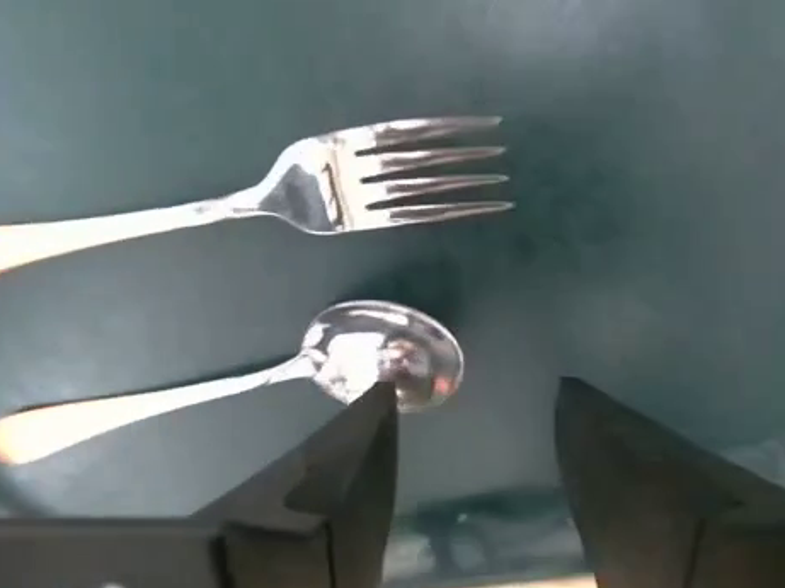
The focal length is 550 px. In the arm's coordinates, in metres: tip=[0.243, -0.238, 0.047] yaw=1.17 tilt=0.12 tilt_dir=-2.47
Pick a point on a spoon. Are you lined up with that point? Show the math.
Spoon: at (373, 341)
Spot straight below the gripper: (475, 322)
Error right in the picture ≈ -0.027 m
Error up in the picture ≈ -0.002 m
Picture right, in the arm's axes = (cos(yaw), sin(yaw)) = (cos(1.17), sin(1.17)) = (0.390, 0.921)
Picture up, in the arm's axes = (-sin(yaw), cos(yaw)) = (-0.921, 0.390)
Move = error right · picture right + error up · picture up = -0.027 · (0.390, 0.921) + (-0.002) · (-0.921, 0.390) = (-0.009, -0.026) m
Goal = tip + move = (0.243, -0.238) + (-0.009, -0.026) = (0.234, -0.264) m
Distance to move = √((-0.009)² + (-0.026)²) = 0.028 m
Lined up (within 0.02 m)? 0.028 ≥ 0.02, so no
